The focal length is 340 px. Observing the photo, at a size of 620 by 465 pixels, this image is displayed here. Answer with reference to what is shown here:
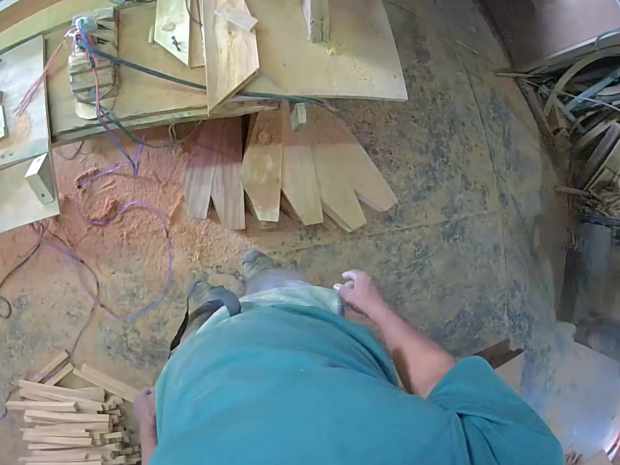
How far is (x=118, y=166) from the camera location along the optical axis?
1242mm

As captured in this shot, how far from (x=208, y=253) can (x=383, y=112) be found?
1.02 meters

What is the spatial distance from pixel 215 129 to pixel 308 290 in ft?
2.34

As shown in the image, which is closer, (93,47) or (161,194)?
(93,47)

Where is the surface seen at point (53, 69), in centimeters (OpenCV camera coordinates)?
(-50.4, -37.2, 49.0)

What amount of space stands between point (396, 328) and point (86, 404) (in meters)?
1.37

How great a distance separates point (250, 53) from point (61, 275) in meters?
1.28

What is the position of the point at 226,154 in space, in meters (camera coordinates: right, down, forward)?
(-0.270, -0.264, 1.076)

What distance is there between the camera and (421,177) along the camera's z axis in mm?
1537

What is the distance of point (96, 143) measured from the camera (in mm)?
1192

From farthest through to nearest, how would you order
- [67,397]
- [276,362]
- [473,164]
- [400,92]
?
[473,164] > [67,397] > [400,92] > [276,362]

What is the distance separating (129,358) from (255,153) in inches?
41.37

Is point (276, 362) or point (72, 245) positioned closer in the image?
point (276, 362)

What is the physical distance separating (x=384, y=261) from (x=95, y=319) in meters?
1.33

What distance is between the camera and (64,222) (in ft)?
3.83

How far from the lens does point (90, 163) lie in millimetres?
1203

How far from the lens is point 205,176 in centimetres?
106.6

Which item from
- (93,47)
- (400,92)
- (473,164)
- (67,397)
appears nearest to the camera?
(93,47)

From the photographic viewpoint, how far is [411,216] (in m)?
1.53

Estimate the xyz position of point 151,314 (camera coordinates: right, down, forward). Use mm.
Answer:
(-660, 345, 1267)

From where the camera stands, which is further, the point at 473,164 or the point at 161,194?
the point at 473,164

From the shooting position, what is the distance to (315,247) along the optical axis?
4.668ft

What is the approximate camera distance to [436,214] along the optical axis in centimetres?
154.8
